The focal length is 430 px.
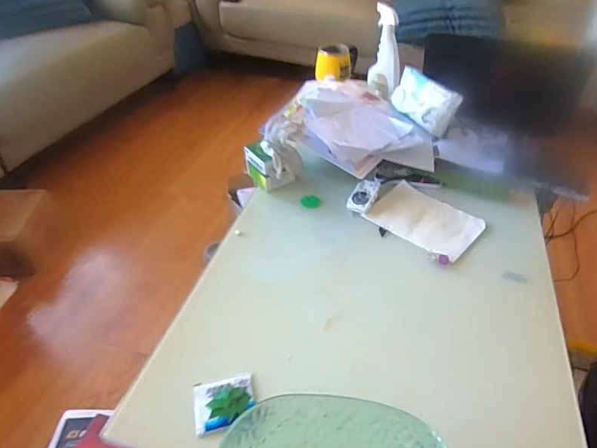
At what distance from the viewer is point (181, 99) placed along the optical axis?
210.8 cm

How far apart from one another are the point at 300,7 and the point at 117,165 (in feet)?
3.895

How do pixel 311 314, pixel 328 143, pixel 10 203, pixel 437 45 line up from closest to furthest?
pixel 311 314
pixel 328 143
pixel 437 45
pixel 10 203

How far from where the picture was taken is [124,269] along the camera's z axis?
128.9 centimetres

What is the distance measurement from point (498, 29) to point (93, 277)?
5.983 ft

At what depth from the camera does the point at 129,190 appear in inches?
60.51

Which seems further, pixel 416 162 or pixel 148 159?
pixel 148 159

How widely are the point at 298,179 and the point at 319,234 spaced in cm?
18.9

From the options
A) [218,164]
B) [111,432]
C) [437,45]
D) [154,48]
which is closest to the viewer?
[111,432]

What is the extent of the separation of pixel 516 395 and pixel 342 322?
0.265 metres

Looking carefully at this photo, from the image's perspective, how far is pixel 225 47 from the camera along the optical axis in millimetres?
2165

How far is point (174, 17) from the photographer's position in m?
2.017

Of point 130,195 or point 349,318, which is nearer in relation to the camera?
point 349,318

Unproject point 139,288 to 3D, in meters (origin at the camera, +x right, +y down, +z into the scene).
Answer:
(-0.460, 0.189, 1.250)

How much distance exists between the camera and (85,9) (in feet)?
5.681

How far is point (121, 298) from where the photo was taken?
122.5 centimetres

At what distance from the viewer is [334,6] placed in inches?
83.72

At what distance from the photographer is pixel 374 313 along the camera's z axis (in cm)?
69.6

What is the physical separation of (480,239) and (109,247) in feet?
3.511

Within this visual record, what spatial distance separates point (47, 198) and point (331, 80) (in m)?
0.984

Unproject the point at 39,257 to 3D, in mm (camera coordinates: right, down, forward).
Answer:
(-748, 98, 1253)

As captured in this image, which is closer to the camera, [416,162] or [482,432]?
[482,432]

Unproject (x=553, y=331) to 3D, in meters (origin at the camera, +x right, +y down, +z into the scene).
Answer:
(0.393, 0.166, 0.640)
